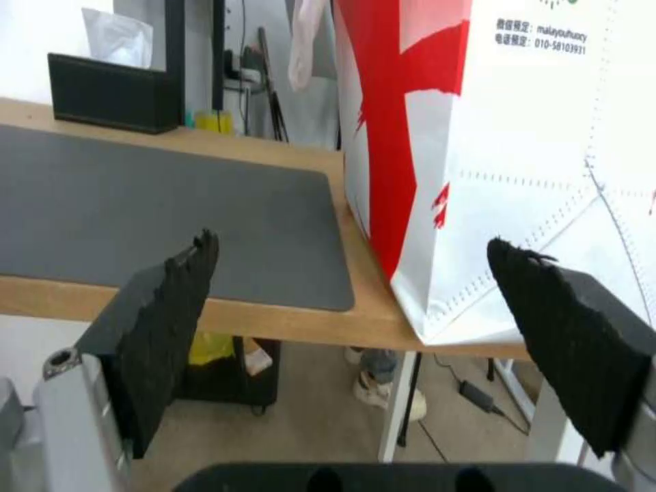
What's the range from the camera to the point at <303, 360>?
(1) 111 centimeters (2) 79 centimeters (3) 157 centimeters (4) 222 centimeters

3

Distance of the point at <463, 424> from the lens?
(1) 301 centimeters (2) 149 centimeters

2

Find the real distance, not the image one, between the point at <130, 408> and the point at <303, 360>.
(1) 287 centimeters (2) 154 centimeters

2

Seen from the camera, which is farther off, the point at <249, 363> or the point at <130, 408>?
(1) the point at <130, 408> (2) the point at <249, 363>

2

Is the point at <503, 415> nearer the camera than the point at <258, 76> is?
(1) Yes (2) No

1

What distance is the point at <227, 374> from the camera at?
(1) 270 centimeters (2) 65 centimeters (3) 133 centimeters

3

